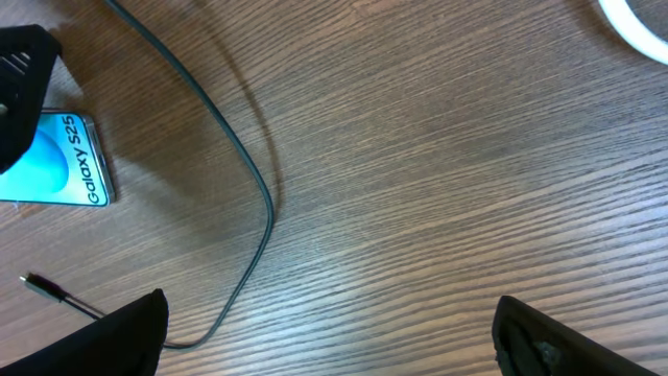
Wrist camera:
The left/right gap between the gripper fingers and the phone at 57,157 measures one hundred ninety-one millimetres left.
